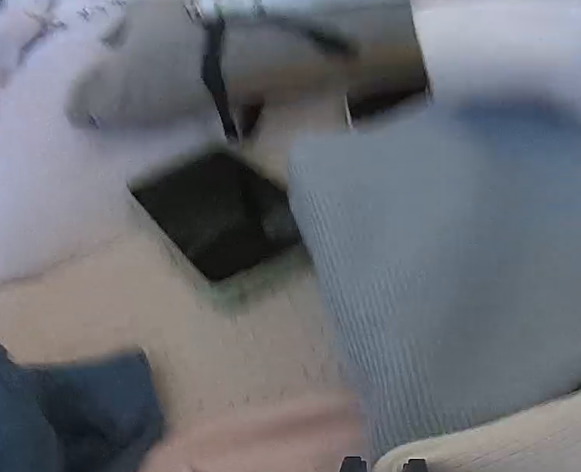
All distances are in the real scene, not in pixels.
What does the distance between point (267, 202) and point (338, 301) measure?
140 mm

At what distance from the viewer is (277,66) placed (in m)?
0.370

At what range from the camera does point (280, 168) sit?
0.359m

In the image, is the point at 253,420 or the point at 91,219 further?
the point at 91,219

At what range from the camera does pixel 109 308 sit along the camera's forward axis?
0.298 meters

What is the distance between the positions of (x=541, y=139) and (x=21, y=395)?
0.230 meters

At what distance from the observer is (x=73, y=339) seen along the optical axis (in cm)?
28.7

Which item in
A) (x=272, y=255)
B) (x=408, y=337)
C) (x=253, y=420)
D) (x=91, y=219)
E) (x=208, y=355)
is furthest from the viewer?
(x=91, y=219)

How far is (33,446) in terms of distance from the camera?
18.4cm

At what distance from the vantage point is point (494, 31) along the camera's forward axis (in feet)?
0.716

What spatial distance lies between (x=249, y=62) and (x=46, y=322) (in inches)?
7.97

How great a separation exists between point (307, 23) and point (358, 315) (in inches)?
9.86

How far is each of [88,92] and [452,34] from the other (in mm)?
297

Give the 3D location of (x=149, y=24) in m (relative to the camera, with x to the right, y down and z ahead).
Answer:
(-0.111, -0.165, 0.418)

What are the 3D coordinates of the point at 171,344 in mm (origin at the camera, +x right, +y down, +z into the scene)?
(-57, 50, 266)

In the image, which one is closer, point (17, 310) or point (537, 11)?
point (537, 11)

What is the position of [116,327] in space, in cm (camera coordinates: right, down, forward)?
(-9.0, 4.4, 28.5)

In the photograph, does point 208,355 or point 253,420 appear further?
point 208,355

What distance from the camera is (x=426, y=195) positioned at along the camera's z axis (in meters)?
0.212

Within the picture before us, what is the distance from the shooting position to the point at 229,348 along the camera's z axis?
0.256 meters

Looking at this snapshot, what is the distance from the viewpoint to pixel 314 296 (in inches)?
10.47

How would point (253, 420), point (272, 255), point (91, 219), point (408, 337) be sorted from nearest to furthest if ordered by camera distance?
point (408, 337), point (253, 420), point (272, 255), point (91, 219)

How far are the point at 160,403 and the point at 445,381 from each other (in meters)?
0.125
